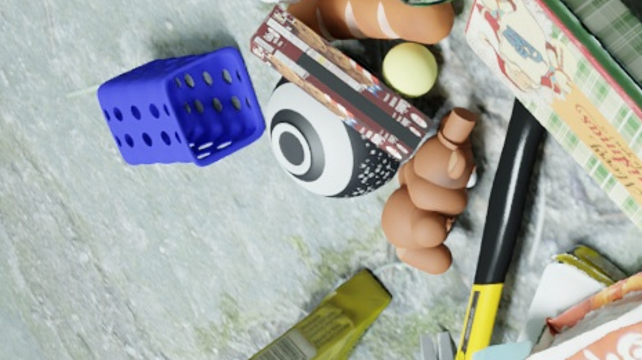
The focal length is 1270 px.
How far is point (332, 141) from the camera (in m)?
0.97
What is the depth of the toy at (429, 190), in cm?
95.5
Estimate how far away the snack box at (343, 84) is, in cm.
93.6
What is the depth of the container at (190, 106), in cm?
110.3
